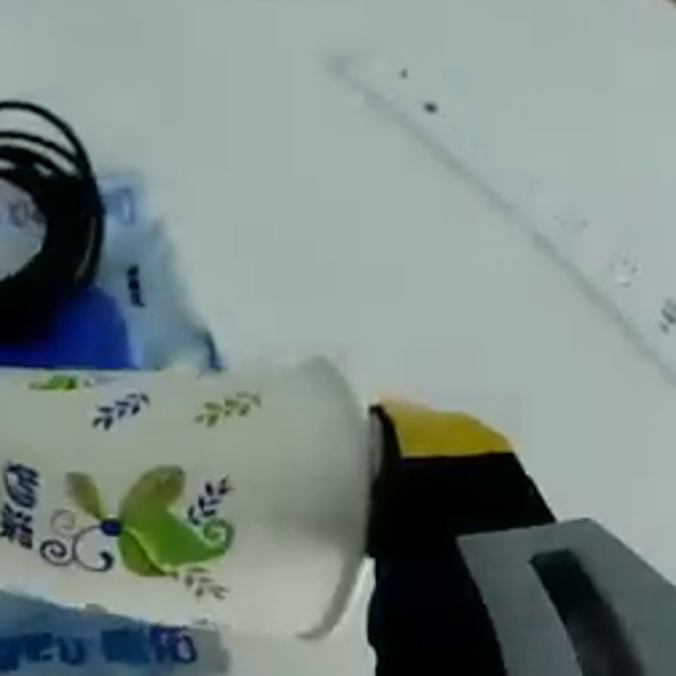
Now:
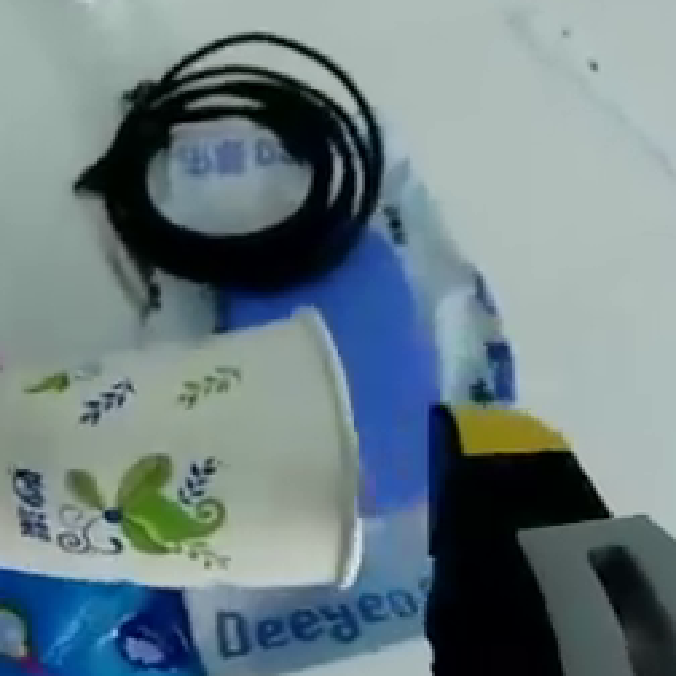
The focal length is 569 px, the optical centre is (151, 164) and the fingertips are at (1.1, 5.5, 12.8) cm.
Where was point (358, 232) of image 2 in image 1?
[83, 293]
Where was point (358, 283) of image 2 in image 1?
[79, 343]
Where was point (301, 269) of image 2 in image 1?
[31, 327]
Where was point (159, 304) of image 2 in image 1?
out of view
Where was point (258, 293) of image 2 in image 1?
out of view
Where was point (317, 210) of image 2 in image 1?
[44, 271]
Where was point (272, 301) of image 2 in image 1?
[0, 357]
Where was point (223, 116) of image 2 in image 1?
out of view
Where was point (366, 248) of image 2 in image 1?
[91, 309]
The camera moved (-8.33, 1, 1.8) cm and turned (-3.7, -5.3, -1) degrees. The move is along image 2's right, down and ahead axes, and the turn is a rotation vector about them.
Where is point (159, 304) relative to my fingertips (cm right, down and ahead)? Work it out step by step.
In image 1: out of view, so can't triangulate
Depth by eye ~ 19.4 cm
Right of the camera = (x - centre x) * depth / focal length = (159 - 151) * 19.4 / 569 = 0.3 cm
Down from the camera = (y - centre y) * depth / focal length = (304 - 164) * 19.4 / 569 = 4.8 cm
Offset = (right, down, depth) - fingertips = (0.3, 4.8, 19.4) - (1.1, 5.5, 12.8) = (-0.8, -0.7, 6.6) cm
If I closed now, would that point be between the fingertips? no
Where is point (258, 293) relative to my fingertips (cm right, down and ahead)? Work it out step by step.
In image 1: out of view, so can't triangulate
Depth by eye ~ 18.9 cm
Right of the camera ~ 3.7 cm
Down from the camera ~ 4.4 cm
Offset = (right, down, depth) - fingertips = (3.7, 4.4, 18.9) - (1.1, 5.5, 12.8) = (2.6, -1.1, 6.1) cm
If I closed now, would that point be between the fingertips? no
